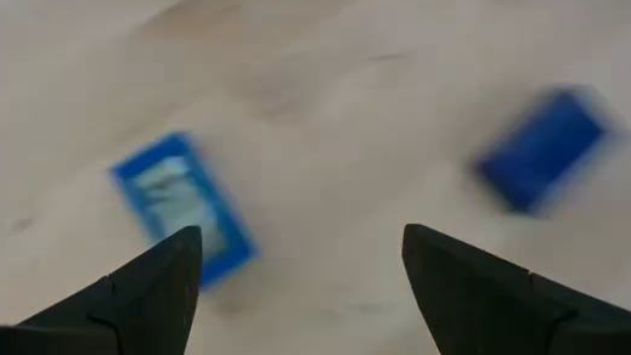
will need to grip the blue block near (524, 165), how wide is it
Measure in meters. Something like 0.030 meters.
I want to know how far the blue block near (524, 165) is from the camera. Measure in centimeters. Approximately 17.8 centimeters.
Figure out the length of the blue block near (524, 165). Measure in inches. 2.4 inches.
